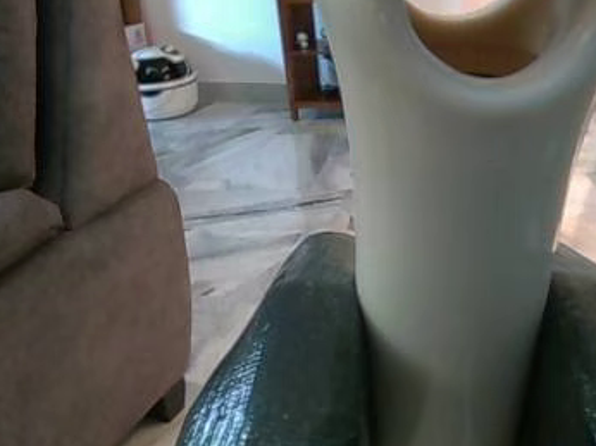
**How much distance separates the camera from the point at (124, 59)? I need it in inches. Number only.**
42.0

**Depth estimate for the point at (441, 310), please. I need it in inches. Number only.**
2.6

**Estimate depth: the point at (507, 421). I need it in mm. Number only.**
79

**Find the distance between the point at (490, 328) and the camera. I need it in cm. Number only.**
6.7

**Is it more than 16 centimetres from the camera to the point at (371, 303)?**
no

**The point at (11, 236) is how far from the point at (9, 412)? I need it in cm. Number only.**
22.6

